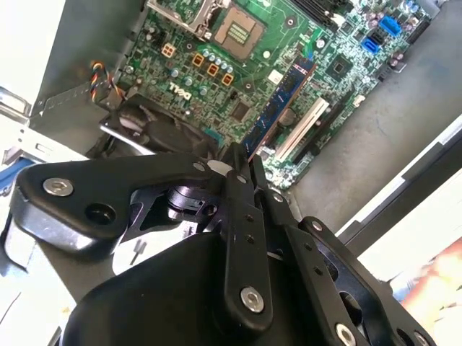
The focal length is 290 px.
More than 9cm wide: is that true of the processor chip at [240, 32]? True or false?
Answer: False
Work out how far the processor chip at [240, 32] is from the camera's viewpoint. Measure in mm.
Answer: 291
